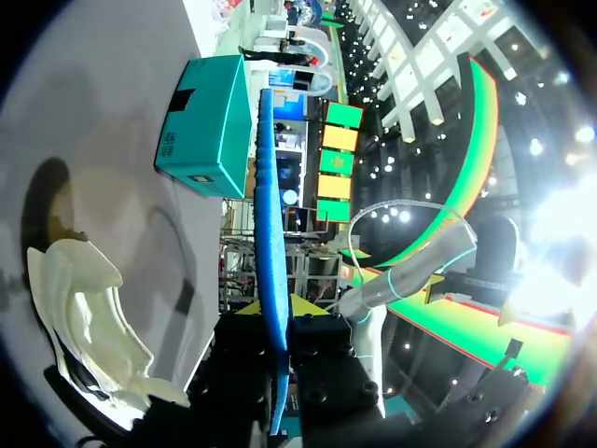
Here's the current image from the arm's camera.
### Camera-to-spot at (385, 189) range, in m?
6.22 m.

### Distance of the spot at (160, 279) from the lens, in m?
0.36 m.

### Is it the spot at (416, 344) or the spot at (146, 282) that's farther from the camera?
The spot at (416, 344).

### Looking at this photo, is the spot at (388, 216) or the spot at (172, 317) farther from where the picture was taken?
The spot at (388, 216).

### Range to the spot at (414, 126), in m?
4.77 m.

